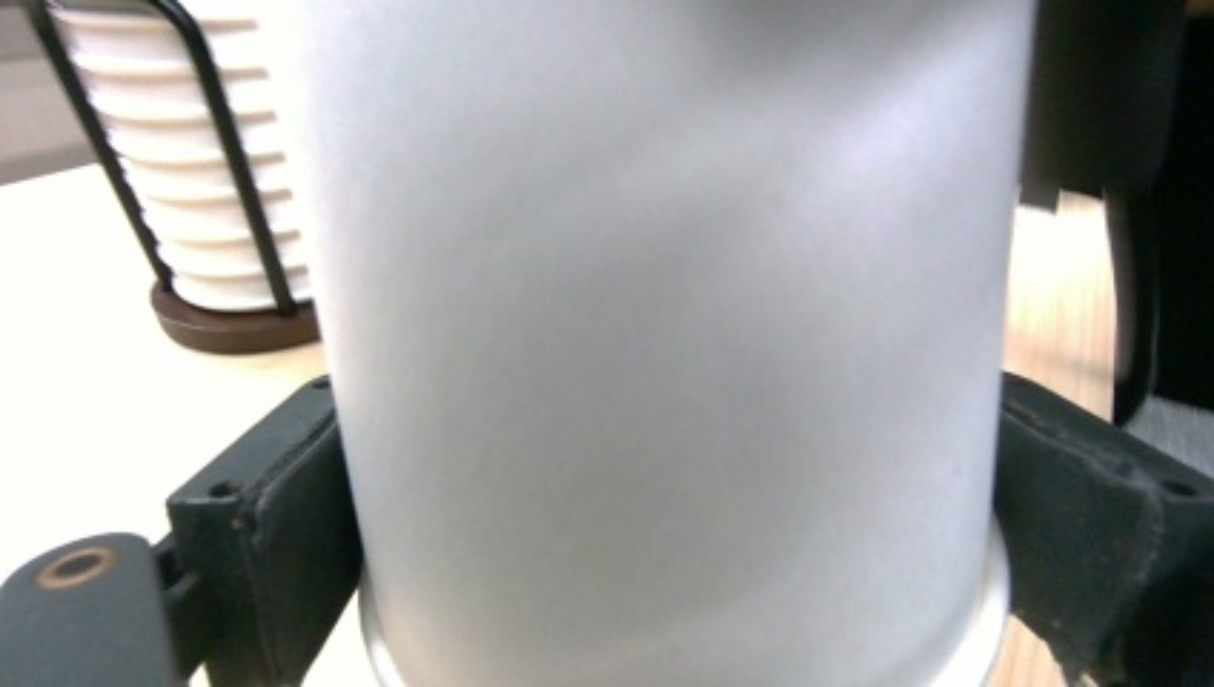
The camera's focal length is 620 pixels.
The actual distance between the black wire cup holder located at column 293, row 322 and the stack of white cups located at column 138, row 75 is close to 94 mm.
